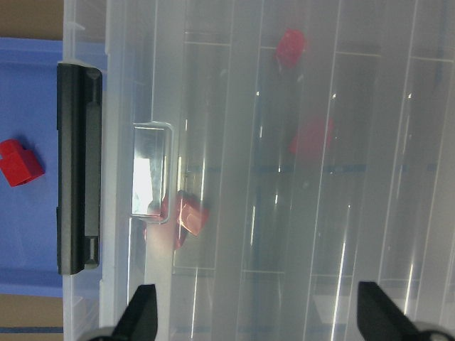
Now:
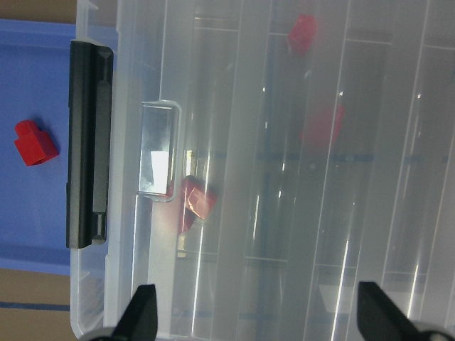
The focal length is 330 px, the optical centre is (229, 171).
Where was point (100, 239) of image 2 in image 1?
[93, 264]
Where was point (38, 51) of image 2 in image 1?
[21, 67]
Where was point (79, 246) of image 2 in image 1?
[71, 272]
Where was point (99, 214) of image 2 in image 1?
[92, 238]
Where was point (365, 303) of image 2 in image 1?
on the gripper
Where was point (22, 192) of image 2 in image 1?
[7, 213]
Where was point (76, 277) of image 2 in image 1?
[69, 306]
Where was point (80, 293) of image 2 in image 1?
[74, 322]
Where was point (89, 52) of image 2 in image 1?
[77, 75]
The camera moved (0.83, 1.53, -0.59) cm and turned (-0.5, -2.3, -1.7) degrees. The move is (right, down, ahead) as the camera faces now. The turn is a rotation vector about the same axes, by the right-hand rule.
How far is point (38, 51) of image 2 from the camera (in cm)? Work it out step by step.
Match in image 1: (21, 67)
Lens distortion: small
Corrected for the turn = (21, 67) rotated by (0.5, 2.3, 1.7) degrees = (42, 61)
Shift in y = 61 - 51 = 10 px
Pixels from centre = 61 - 171 = -110 px
Depth = (focal length * move down - pixels from centre * move ahead) / shift = (330 * 1.53 - (-110) * (-0.59)) / 10 = (504.9 - 64.9) / 10 = 440 / 10 = 44.0 cm
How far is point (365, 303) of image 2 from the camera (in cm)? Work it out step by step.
Match in image 1: it moves with the camera, so can't triangulate
Estimated depth: about 13.6 cm
